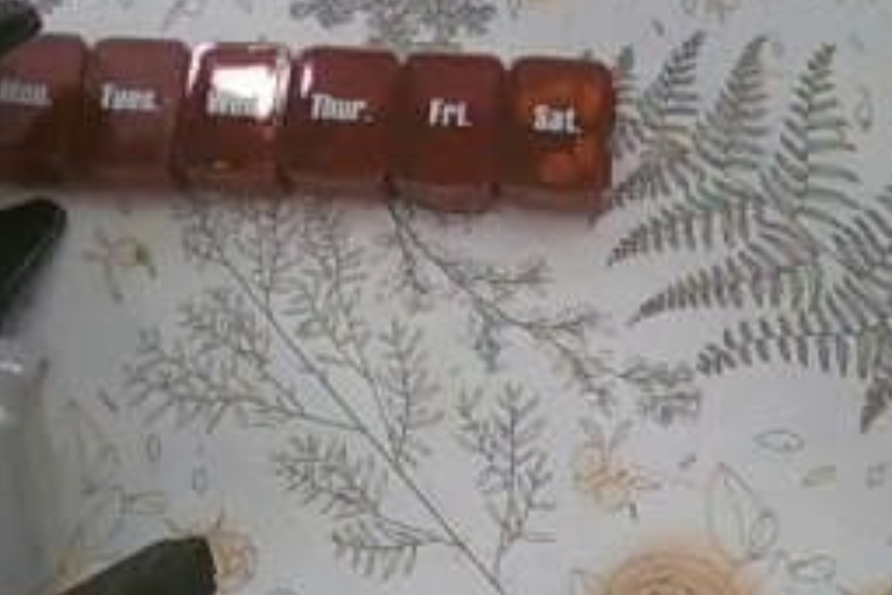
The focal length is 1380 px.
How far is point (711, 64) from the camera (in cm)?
39.2
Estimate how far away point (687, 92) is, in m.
0.39
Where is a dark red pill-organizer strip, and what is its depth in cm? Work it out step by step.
Pixel: (446, 131)
Edges: (253, 195), (260, 48)
Apparent size = √((260 - 253)² + (195 - 48)²) = 147 px
True size ≈ 3.9 cm
Distance = focal length × true size / apparent size = 1380 × 3.9 / 147 = 36.6 cm
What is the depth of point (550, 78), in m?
0.36
